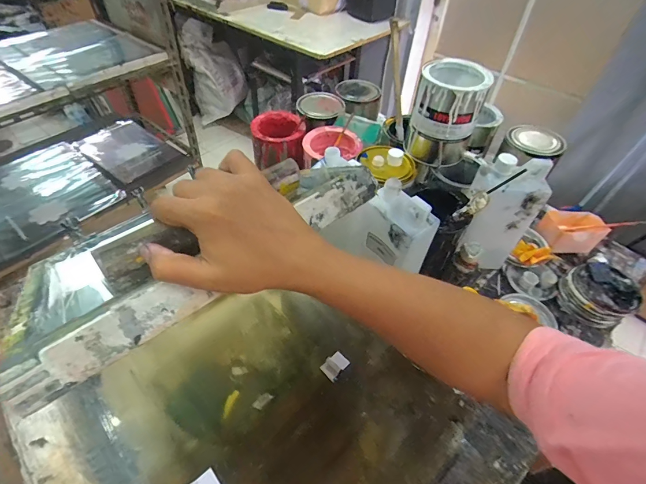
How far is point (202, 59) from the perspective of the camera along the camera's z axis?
2.142m

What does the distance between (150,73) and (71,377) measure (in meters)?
1.184

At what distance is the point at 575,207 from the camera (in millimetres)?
1931

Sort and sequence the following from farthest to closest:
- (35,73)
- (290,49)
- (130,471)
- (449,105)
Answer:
1. (290,49)
2. (35,73)
3. (449,105)
4. (130,471)

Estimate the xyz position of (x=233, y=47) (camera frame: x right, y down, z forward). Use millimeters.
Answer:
(-596, -1290, 2322)

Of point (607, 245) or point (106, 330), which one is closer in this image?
point (106, 330)

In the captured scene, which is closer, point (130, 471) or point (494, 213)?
point (130, 471)

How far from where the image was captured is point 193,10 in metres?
1.946

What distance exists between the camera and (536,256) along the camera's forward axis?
2.150 ft

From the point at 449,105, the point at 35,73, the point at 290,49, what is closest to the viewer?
the point at 449,105

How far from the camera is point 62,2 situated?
1.731 meters

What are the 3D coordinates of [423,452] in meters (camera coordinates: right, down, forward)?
(0.136, 0.284, 0.472)

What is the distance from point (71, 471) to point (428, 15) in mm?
2212

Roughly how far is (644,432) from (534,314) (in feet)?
1.324

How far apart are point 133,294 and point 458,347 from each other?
272mm

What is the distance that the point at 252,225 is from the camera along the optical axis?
27.9 centimetres

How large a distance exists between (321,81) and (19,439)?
200.0 centimetres

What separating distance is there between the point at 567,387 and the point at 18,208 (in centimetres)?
156.1

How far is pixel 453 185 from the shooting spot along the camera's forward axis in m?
0.589

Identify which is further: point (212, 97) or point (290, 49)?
point (212, 97)

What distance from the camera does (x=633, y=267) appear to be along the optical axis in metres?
0.720

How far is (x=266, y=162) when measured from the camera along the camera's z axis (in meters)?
0.718

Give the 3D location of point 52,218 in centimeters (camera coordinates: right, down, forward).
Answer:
(-89.7, -7.8, 116.2)
